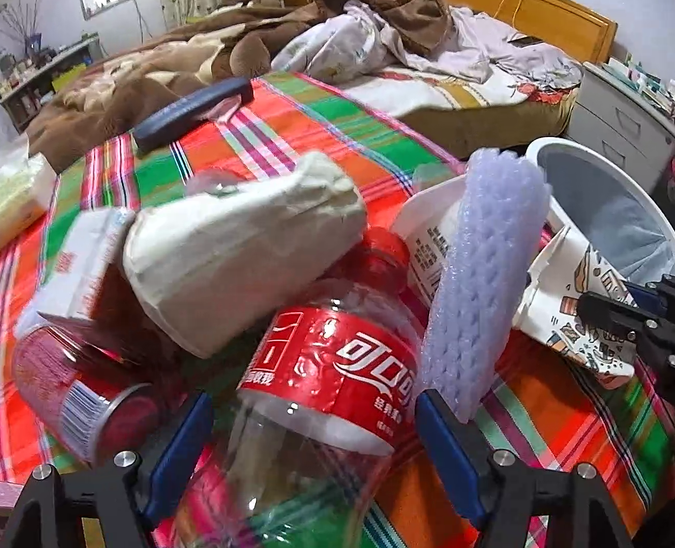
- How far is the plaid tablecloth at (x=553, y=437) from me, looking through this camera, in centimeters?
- around 12.1 cm
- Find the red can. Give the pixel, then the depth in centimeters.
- (x=77, y=385), 8.9 cm
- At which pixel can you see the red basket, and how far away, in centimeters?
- This photo doesn't show any red basket.
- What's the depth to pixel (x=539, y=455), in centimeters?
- around 11.6 cm
